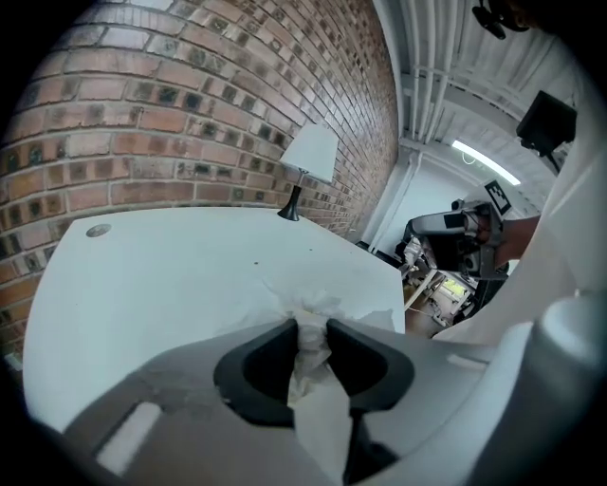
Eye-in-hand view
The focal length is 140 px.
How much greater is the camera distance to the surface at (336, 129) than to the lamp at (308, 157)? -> 26.8 centimeters
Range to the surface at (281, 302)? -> 19.0 centimeters
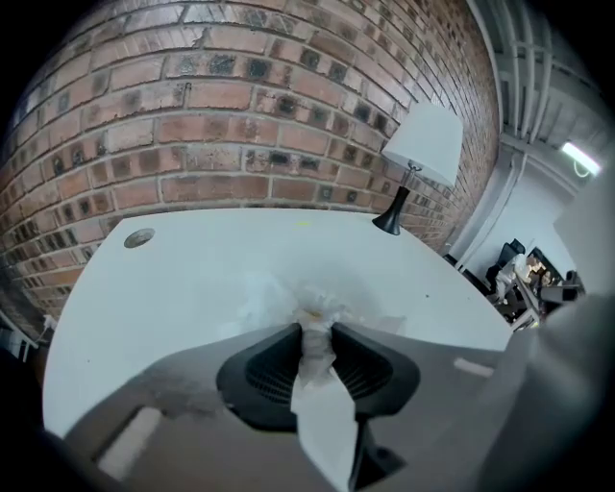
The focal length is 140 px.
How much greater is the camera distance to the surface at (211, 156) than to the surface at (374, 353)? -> 15.5 centimeters
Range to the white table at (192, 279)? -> 13.9 centimeters
